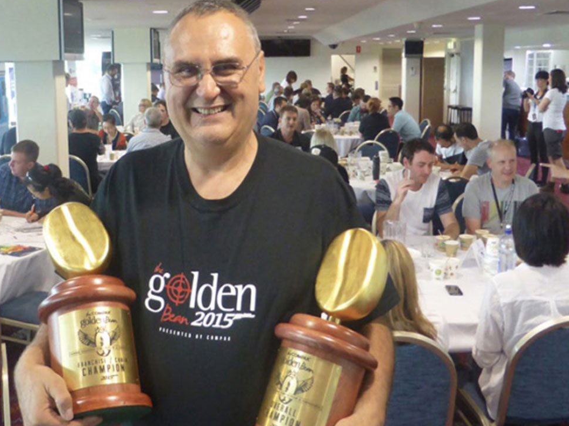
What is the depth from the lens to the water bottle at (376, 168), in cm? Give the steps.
Opposite edges: (375, 154), (376, 180)
Real size across the view ≈ 24.0 cm
Apparent size = sqrt((376 - 375)^2 + (180 - 154)^2) = 26 px
Focal length ≈ 770 px
Distance = focal length * real size / apparent size = 770 * 24.0 / 26 = 710.8 cm
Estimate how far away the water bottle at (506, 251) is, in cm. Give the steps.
Opposite edges: (507, 224), (508, 270)
Real size across the view ≈ 21.2 cm
Apparent size = sqrt((508 - 507)^2 + (270 - 224)^2) = 46 px
Distance = focal length * real size / apparent size = 770 * 21.2 / 46 = 354.9 cm
